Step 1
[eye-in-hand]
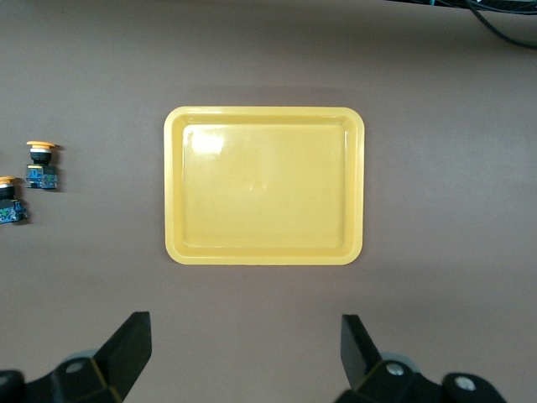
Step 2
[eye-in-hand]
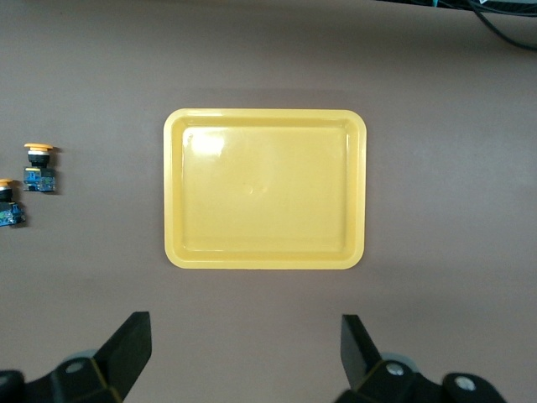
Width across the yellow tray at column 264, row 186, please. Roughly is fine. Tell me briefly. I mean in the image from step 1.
The yellow tray at column 264, row 186 is approximately 33 centimeters in width.
